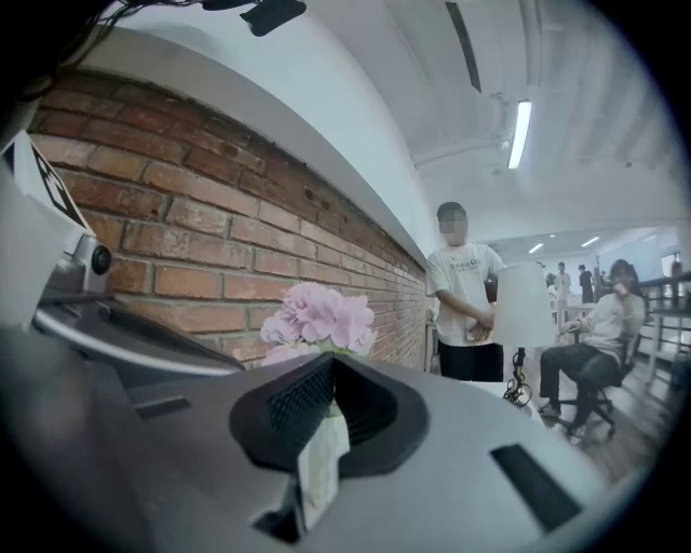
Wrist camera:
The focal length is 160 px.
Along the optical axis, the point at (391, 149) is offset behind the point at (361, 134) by 34.1 cm.
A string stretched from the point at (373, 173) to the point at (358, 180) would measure 10.2 cm.
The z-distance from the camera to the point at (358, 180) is 46.0 cm.
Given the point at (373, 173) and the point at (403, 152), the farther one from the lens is the point at (403, 152).
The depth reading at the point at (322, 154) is 36.4 cm.
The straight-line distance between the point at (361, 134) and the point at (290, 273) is 56.1 cm.
